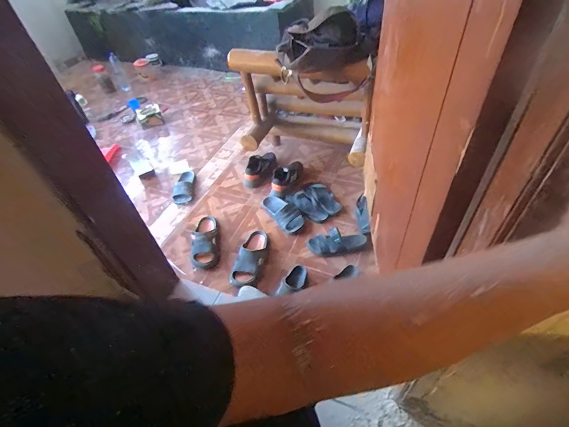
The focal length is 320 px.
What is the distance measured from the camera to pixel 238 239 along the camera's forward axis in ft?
5.10

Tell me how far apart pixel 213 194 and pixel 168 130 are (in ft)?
3.12

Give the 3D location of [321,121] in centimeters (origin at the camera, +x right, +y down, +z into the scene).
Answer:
(22.0, -54.3, 189.4)

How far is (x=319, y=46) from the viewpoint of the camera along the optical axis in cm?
134.1

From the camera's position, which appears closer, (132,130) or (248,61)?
(248,61)

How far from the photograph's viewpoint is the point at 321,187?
5.859ft

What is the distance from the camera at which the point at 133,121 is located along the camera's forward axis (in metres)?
2.55

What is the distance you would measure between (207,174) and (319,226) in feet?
2.97

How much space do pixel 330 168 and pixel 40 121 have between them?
165.7 centimetres

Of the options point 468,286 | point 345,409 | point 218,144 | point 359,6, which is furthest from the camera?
point 218,144

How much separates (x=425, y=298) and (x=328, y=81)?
4.754 feet

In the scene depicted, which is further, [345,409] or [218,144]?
[218,144]

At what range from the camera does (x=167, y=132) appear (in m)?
2.47

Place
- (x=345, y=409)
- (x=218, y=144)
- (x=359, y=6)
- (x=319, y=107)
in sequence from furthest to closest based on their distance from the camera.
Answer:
1. (x=218, y=144)
2. (x=319, y=107)
3. (x=359, y=6)
4. (x=345, y=409)

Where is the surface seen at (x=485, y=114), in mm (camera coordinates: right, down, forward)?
(242, -119, 384)

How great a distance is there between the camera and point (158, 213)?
1903mm

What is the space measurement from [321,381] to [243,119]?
2.54 m

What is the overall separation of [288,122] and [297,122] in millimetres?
55

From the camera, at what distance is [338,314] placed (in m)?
0.27

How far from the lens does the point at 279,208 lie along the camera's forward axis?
1612 mm

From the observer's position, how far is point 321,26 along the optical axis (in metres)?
1.34

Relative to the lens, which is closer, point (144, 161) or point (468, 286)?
point (468, 286)

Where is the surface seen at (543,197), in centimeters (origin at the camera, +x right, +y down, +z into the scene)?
(23.6, -1.4, 29.1)
